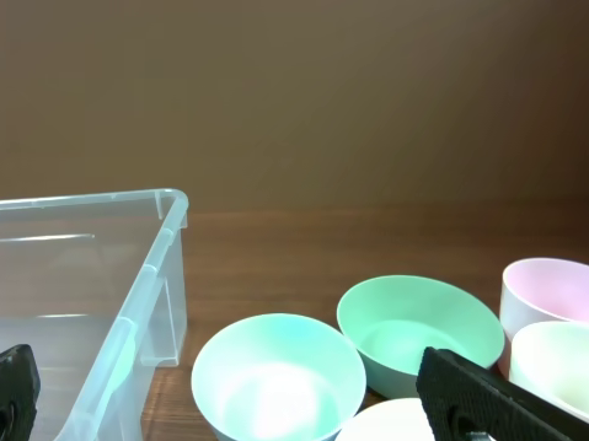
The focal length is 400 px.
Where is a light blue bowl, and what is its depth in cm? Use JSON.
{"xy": [277, 375], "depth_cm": 32.5}
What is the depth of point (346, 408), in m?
0.265
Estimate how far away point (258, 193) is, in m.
0.624
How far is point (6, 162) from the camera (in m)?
0.635
